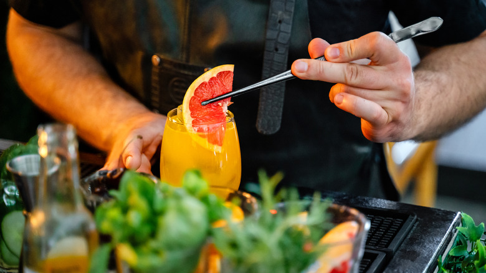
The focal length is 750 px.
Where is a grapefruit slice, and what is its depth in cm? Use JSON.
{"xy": [210, 111], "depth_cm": 80.5}
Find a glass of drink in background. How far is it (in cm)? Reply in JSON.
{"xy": [200, 151], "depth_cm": 78.1}
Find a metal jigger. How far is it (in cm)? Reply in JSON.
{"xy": [28, 177], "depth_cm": 59.2}
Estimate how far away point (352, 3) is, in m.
1.004
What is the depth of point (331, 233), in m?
0.584
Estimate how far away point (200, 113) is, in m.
0.799
